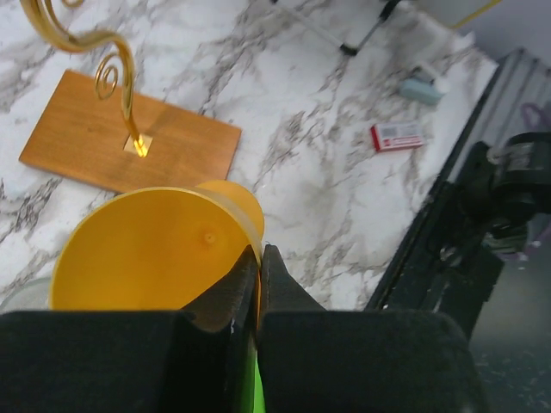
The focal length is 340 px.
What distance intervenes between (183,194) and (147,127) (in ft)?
0.88

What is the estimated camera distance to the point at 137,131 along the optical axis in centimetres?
35.4

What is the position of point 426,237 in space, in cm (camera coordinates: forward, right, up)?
(45.5, 20.1, -3.7)

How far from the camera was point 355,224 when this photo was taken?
0.44 meters

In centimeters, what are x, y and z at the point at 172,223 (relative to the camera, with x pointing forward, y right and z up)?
(16.6, -5.2, -0.6)

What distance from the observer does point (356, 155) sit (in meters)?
0.46

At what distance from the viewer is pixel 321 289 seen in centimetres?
41.1

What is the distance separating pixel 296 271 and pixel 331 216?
8.4 cm

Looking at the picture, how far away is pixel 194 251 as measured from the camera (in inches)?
6.92

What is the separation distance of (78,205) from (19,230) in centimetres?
6.2

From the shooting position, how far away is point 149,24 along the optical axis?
0.44m

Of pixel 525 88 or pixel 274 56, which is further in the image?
pixel 525 88

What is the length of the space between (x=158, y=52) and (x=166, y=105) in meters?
0.09

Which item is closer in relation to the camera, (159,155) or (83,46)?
(83,46)

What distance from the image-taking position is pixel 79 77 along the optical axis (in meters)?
0.39

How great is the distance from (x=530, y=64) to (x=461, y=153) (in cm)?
23.8

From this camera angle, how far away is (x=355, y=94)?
1.592 ft

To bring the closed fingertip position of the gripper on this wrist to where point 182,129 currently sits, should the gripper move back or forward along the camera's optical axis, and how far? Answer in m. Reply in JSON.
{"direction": "forward", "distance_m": 0.247}

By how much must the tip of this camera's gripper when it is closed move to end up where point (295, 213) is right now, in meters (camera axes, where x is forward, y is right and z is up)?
(0.277, 0.028, 0.015)

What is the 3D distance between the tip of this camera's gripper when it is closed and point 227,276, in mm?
44

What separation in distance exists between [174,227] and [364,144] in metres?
0.36

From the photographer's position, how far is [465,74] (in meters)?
0.54

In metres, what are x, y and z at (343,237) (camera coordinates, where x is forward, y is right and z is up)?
(0.432, 0.083, -0.034)

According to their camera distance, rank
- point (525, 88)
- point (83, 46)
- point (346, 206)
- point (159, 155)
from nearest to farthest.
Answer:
point (83, 46) → point (159, 155) → point (346, 206) → point (525, 88)

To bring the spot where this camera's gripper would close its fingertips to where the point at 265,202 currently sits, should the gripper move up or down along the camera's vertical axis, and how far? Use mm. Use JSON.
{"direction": "up", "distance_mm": 29}

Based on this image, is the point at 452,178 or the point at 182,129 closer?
the point at 182,129

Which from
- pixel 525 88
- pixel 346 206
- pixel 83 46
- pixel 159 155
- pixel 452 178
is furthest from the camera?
pixel 525 88
